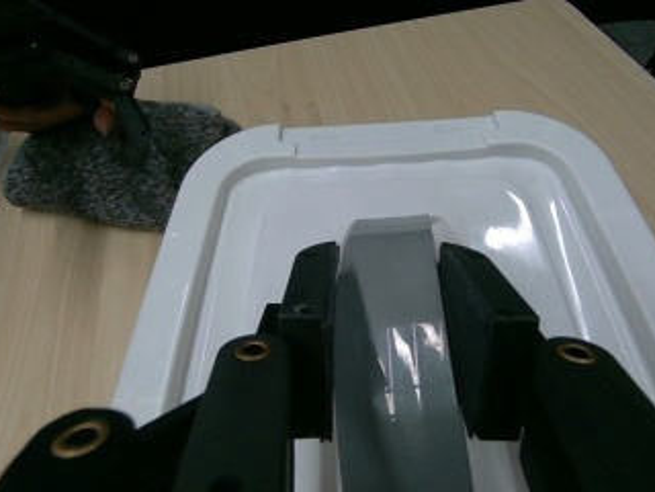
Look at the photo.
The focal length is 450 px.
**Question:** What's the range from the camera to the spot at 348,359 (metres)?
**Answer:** 0.084m

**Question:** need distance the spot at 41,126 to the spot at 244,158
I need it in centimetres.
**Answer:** 24.8cm

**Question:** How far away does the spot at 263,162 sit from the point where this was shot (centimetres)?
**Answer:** 18.8cm

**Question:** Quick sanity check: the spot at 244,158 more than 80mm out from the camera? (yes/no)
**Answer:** yes

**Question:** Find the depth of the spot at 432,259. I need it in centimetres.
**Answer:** 9.6cm

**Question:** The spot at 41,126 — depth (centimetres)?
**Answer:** 34.4cm

